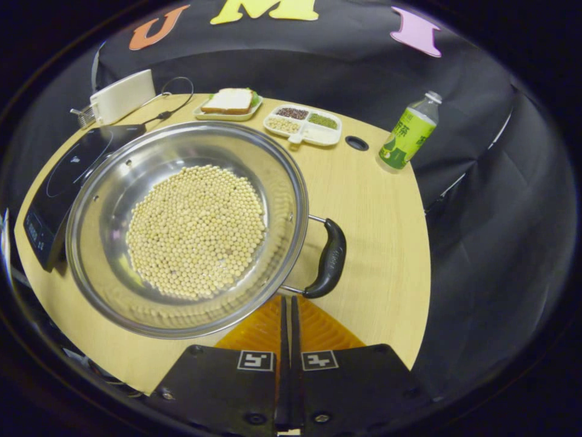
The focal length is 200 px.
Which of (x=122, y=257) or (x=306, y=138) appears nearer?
(x=122, y=257)

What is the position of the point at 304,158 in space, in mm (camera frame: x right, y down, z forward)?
(23, -120, 329)

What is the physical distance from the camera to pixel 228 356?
2.35 inches

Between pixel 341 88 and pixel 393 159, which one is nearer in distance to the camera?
pixel 393 159

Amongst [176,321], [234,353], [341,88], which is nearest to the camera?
[234,353]

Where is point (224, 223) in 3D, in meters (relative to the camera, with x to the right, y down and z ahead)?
(-0.077, 0.006, 0.215)

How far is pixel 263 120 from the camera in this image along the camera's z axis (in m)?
0.39

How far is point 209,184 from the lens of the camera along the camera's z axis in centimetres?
23.4

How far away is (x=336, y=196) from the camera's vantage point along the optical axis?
288 mm

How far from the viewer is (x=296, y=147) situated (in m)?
0.34

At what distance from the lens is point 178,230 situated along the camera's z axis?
20.1cm

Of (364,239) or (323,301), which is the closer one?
(323,301)

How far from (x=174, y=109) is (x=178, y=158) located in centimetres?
34.3

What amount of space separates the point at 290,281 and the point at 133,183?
10.01 inches

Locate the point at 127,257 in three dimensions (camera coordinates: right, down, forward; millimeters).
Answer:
(-194, 50, 168)

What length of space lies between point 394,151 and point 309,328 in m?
0.35

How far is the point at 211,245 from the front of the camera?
201 millimetres

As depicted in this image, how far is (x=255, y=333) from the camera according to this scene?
0.09m

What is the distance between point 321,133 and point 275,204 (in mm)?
255

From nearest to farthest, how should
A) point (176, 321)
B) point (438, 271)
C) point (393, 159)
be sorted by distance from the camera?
point (176, 321)
point (393, 159)
point (438, 271)

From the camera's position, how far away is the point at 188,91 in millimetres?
462

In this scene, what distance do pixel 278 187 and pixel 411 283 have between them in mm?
232

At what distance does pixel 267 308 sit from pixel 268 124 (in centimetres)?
37.2
